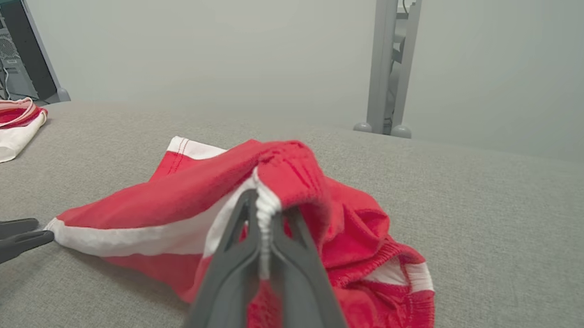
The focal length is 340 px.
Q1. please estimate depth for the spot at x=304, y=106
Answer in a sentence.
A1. Seen from the camera, the spot at x=304, y=106 lies at a depth of 74.6 cm.

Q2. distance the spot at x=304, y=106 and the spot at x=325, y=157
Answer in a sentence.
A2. The vector from the spot at x=304, y=106 to the spot at x=325, y=157 has a length of 38.4 cm.

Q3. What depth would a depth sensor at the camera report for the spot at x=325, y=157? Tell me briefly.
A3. The spot at x=325, y=157 sits 38.0 cm from the camera.

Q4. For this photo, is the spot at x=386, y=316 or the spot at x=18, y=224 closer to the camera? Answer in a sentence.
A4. Depth-wise, of the spot at x=386, y=316 and the spot at x=18, y=224, the nearer is the spot at x=386, y=316.

